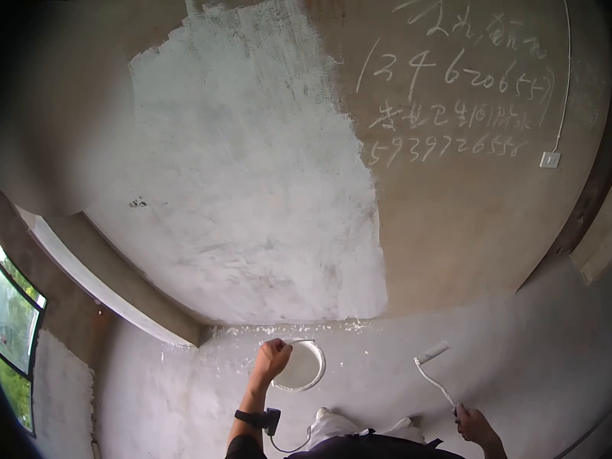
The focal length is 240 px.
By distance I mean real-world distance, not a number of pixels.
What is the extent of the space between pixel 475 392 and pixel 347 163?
155.3 centimetres

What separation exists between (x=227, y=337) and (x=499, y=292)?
2244 millimetres

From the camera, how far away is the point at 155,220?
3.084 ft

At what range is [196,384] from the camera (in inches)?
59.40

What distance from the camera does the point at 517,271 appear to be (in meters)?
1.15

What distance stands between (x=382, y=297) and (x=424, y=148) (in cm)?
97.4

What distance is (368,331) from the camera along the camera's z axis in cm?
154.2

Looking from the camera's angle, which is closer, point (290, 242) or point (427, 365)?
point (290, 242)

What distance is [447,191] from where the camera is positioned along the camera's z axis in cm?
76.5

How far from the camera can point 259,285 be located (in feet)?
4.17

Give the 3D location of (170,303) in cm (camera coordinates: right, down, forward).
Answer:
(-106.5, 54.2, 153.8)

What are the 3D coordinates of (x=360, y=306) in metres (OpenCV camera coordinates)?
(0.348, 0.502, 1.444)

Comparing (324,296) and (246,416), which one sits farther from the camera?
(324,296)

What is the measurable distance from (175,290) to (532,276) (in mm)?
2772

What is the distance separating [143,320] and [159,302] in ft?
0.70

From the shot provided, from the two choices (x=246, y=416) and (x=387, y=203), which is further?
(x=387, y=203)

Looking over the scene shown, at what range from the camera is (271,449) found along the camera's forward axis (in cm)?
35.4

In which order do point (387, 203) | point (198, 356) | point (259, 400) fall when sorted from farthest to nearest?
1. point (198, 356)
2. point (387, 203)
3. point (259, 400)

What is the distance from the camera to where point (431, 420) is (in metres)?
0.92

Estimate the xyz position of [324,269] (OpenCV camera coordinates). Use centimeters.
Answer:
(8.9, 19.5, 112.4)

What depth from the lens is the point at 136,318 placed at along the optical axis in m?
1.33

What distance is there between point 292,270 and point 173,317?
1.19 meters

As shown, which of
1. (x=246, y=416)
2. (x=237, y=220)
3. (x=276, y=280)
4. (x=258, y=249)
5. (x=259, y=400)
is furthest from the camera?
(x=276, y=280)
